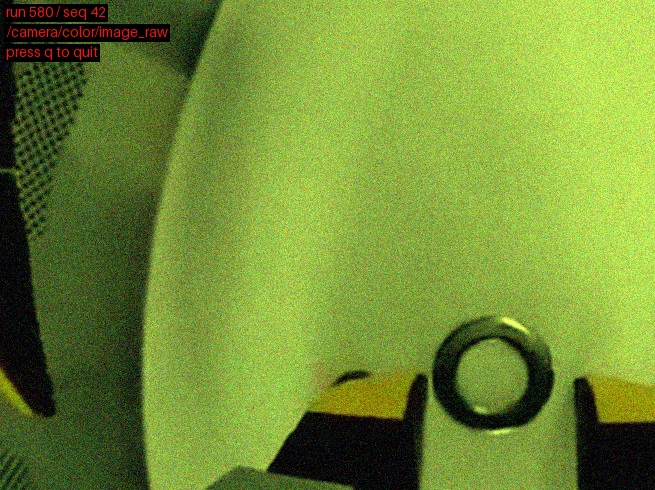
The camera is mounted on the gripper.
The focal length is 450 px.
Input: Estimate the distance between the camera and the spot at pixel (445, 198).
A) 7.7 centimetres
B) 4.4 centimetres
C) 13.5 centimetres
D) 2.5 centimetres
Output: C
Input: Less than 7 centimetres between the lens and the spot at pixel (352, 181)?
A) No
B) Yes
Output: A
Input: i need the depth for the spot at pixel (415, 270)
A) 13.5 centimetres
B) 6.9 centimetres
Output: A
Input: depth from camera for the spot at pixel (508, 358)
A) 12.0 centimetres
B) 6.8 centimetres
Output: A
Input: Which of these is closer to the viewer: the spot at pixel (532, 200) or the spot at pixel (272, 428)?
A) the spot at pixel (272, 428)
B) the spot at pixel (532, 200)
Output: B
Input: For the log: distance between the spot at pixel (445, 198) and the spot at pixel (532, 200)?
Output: 2.7 centimetres.
